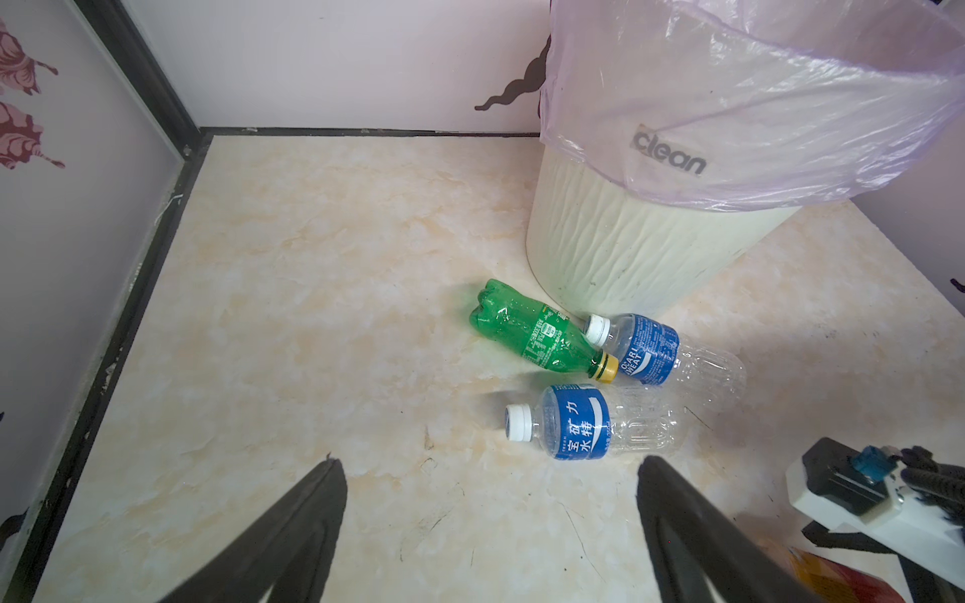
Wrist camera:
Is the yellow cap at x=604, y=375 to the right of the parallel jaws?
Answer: yes
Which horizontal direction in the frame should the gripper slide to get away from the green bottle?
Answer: left
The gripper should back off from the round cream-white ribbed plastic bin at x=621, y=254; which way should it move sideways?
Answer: left
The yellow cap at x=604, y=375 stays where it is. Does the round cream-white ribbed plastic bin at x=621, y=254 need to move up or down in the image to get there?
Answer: down
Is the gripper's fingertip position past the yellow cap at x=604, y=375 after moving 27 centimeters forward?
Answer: yes
